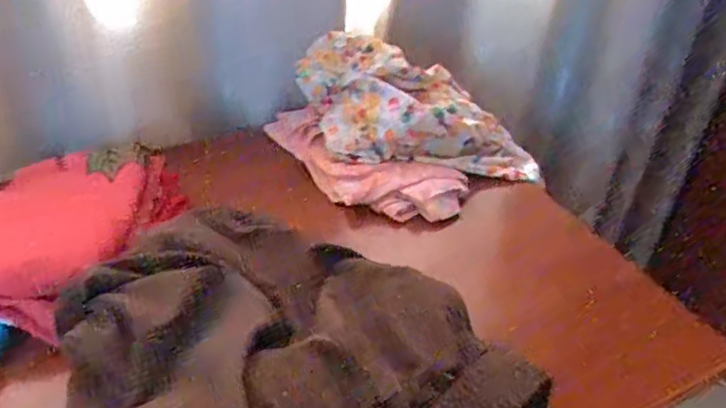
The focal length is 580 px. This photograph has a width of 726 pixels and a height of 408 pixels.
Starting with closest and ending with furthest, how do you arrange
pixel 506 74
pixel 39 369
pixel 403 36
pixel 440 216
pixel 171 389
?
1. pixel 171 389
2. pixel 39 369
3. pixel 440 216
4. pixel 403 36
5. pixel 506 74

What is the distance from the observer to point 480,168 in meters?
0.69

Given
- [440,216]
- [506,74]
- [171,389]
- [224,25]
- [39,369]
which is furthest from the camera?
[506,74]

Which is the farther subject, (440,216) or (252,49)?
(252,49)

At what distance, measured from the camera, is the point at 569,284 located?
2.389ft

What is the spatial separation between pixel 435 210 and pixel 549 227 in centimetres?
18.5

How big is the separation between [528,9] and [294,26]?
38.9cm

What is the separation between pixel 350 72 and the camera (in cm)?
68.3

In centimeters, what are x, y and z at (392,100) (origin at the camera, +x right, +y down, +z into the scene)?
(3.4, -11.7, 66.0)

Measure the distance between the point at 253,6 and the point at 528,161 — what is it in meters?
0.41

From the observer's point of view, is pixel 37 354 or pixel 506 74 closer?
pixel 37 354

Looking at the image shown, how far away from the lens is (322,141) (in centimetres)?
71.5

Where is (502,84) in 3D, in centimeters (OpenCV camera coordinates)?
(24.0, -20.6, 100.8)

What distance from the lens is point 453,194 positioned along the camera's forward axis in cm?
64.3

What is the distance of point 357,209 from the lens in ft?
2.13

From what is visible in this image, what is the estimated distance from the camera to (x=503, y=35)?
3.190 ft

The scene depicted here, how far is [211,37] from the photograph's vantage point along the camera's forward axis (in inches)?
29.59

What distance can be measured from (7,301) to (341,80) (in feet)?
1.33

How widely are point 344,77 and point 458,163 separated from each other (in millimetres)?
169

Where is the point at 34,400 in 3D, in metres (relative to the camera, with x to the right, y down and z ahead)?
(-0.263, 0.157, 0.468)

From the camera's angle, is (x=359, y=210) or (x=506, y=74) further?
(x=506, y=74)

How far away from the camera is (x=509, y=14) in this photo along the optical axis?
948mm

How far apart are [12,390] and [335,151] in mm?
403
